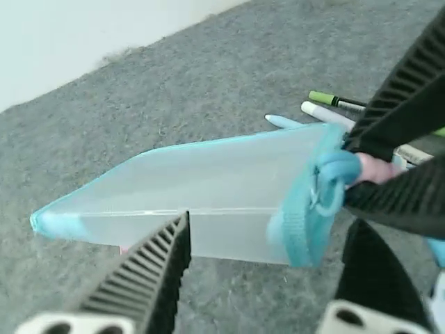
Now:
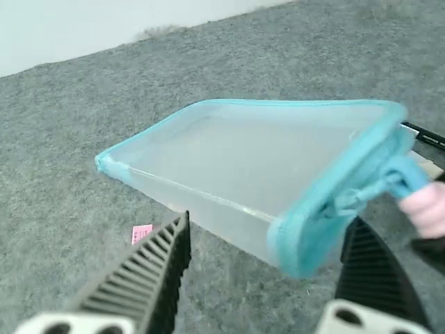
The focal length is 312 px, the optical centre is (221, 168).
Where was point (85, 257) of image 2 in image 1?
[80, 281]
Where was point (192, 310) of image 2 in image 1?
[186, 311]
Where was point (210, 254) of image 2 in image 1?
[195, 257]
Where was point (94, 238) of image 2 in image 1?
[86, 262]
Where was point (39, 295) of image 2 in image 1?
hidden
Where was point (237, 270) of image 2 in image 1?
[222, 266]
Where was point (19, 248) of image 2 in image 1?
[19, 284]
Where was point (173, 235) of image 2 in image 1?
on the gripper
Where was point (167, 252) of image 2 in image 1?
on the gripper
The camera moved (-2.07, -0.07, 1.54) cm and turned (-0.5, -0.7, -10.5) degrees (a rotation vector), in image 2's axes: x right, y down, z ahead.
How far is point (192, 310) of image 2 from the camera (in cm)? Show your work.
Same point in image 1: (186, 311)
Lens distortion: small
Without the rotation = (186, 311) rotated by (0.5, 0.7, 10.5) degrees = (165, 299)
Shift in x = 165 - 192 = -27 px
Pixels from centre = 165 - 221 = -56 px
Depth = (focal length * move right - pixels from centre * move ahead) / shift = (312 * (-2.07) - (-56) * 1.54) / (-27) = (-645.84 - (-86.24)) / (-27) = -559.6 / (-27) = 20.7 cm
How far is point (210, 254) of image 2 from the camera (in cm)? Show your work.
Same point in image 1: (195, 257)
Lens distortion: small
Without the rotation = (195, 257) rotated by (0.5, 0.7, 10.5) degrees = (183, 248)
Shift in x = 183 - 210 = -27 px
Pixels from centre = 183 - 221 = -38 px
Depth = (focal length * move right - pixels from centre * move ahead) / shift = (312 * (-2.07) - (-38) * 1.54) / (-27) = (-645.84 - (-58.52)) / (-27) = -587.32 / (-27) = 21.8 cm
